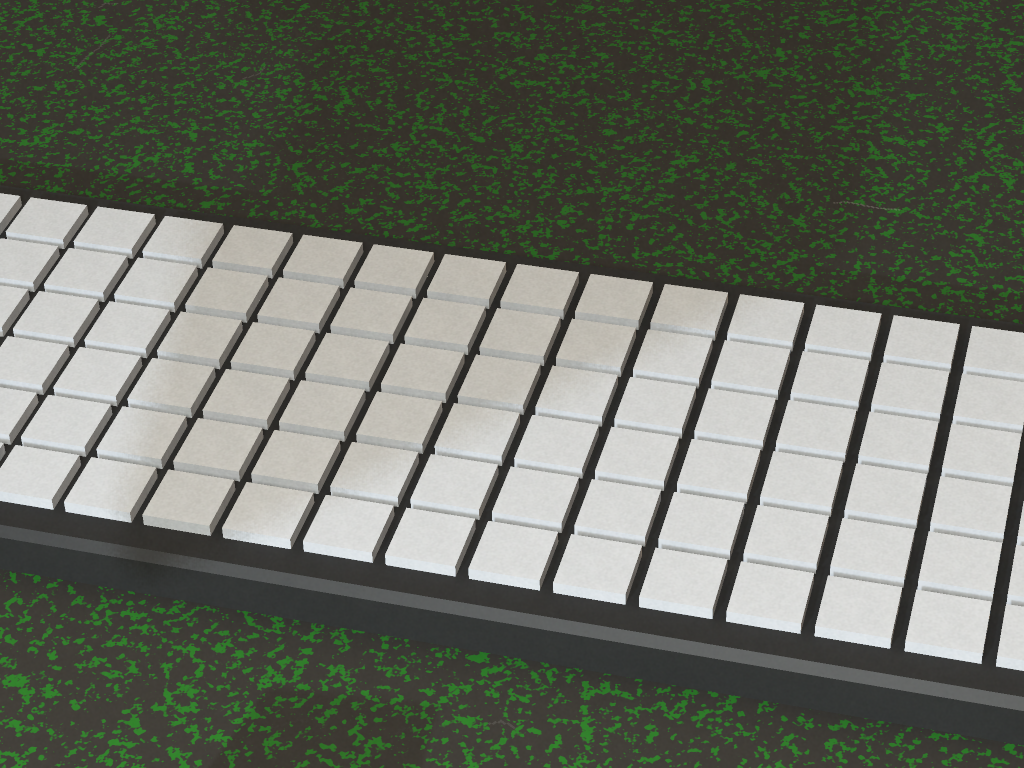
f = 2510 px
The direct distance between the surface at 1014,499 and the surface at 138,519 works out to twenty centimetres.
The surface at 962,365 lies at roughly sixty centimetres from the camera.
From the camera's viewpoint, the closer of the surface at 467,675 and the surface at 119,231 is the surface at 467,675.
